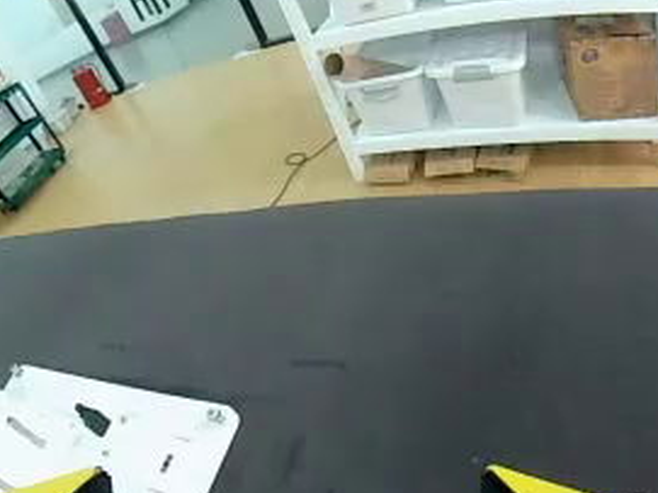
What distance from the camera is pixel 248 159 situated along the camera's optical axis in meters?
2.099

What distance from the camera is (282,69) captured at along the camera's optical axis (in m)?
2.784

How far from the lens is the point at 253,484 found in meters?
0.299

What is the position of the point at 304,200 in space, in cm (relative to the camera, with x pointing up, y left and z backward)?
(15.6, 8.1, -173.1)

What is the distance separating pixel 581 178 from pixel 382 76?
65.9 centimetres

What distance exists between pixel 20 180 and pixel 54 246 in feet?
8.985

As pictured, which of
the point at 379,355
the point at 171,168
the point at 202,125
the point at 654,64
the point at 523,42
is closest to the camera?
the point at 379,355

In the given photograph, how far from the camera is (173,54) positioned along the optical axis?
340.0 cm

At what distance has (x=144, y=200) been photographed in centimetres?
217.2

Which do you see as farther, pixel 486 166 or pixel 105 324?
pixel 486 166

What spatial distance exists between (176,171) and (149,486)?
210.4 centimetres

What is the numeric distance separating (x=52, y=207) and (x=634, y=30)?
9.243 ft

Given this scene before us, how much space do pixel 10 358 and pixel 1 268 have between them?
26.6 cm

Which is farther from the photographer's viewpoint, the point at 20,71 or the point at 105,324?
the point at 20,71

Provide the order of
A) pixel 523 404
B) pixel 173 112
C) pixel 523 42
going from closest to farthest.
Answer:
1. pixel 523 404
2. pixel 523 42
3. pixel 173 112

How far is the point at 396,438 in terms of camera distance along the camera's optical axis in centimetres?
29.2

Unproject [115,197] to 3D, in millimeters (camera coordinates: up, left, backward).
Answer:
(250, 1022, -2324)

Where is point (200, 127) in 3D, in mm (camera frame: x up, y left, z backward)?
(625, 659, -2563)

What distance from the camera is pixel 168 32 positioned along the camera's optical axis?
129.59 inches

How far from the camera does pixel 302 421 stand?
325 millimetres

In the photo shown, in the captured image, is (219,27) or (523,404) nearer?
(523,404)

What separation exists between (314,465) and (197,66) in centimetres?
357.1

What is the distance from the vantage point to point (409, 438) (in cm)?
28.9
